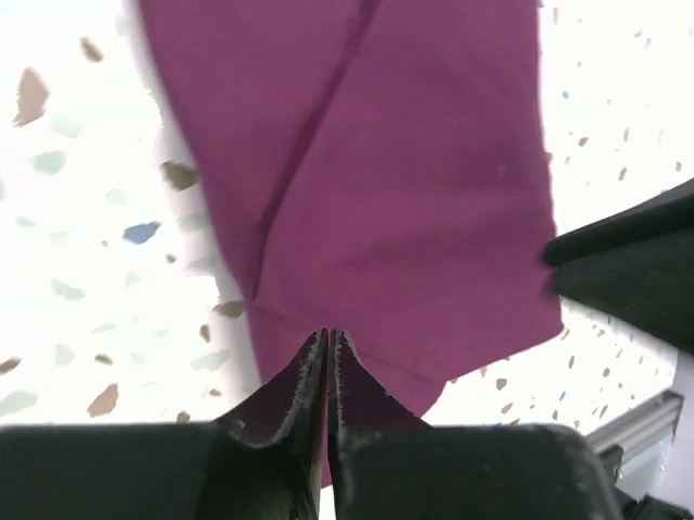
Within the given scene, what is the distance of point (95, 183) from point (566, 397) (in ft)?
1.81

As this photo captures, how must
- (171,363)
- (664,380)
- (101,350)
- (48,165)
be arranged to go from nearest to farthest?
(48,165), (101,350), (171,363), (664,380)

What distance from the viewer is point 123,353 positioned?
0.24 meters

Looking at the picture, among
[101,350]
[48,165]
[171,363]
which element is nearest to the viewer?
[48,165]

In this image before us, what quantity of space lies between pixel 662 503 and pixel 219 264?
599 mm

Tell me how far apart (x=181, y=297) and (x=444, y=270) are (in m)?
0.18

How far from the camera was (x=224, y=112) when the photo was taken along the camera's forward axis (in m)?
0.23

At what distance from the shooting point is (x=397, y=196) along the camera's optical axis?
0.900 feet

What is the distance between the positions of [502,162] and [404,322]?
142mm

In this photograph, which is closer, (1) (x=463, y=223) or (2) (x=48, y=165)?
(2) (x=48, y=165)

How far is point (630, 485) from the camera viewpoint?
696 millimetres

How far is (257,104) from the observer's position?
0.764ft

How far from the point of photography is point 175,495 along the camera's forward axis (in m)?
0.03

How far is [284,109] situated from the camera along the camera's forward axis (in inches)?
9.44

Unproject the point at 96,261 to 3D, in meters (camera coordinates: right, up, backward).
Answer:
(-0.134, -0.001, -0.228)

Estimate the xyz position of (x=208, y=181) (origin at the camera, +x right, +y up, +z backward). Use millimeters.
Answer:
(-76, 43, -234)

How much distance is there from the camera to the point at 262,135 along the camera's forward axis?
23.6 cm

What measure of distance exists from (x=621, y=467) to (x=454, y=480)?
820mm

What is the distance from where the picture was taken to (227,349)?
278 millimetres

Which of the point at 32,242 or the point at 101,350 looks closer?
the point at 32,242

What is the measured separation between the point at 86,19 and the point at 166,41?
0.116 ft

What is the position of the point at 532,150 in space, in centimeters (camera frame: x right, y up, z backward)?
(14.7, 8.7, -33.3)
